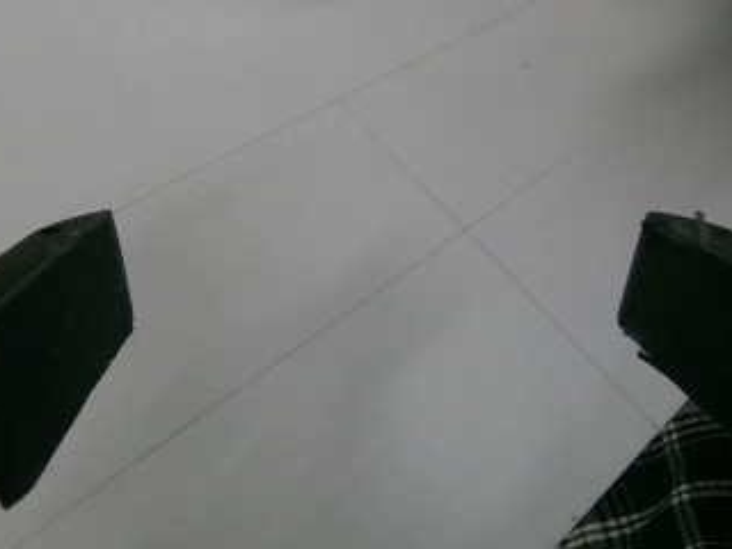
<question>From the plaid sleeve at column 705, row 492, how far is the spot at column 264, row 524?</question>
<answer>Straight line: 15.4 centimetres.</answer>
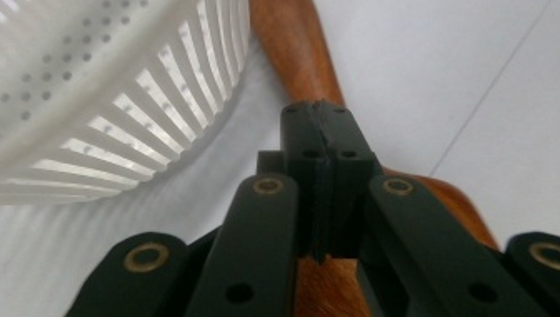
<question>From the brush at column 289, row 24, how far is the basket at column 102, row 92?</question>
<answer>Straight line: 10.4 centimetres.</answer>
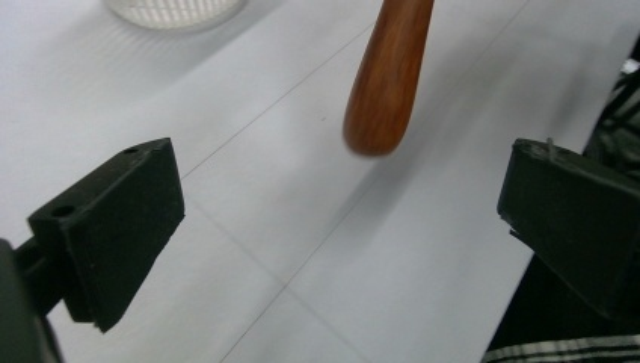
<question>From the spot at column 532, row 77, how far is the handle at column 384, row 83?</question>
<answer>Straight line: 22.4 centimetres.</answer>
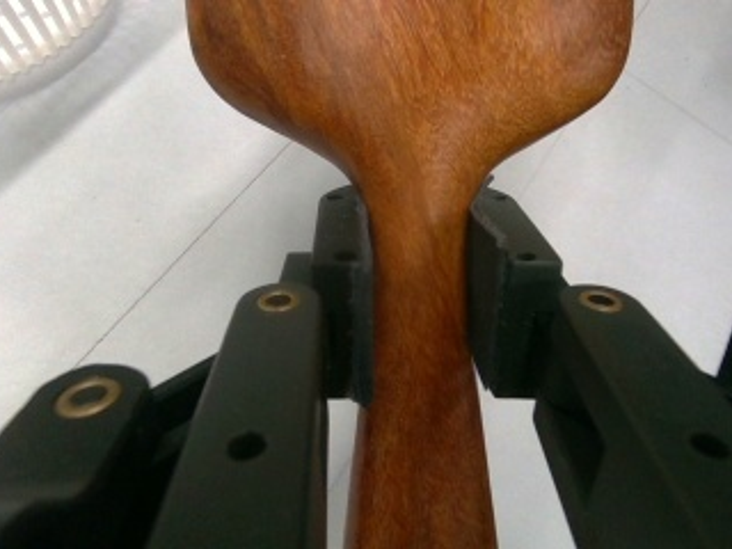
<question>From the spot at column 440, row 440, how far is the spot at column 534, row 515?</question>
<answer>Straight line: 11.4 centimetres.</answer>
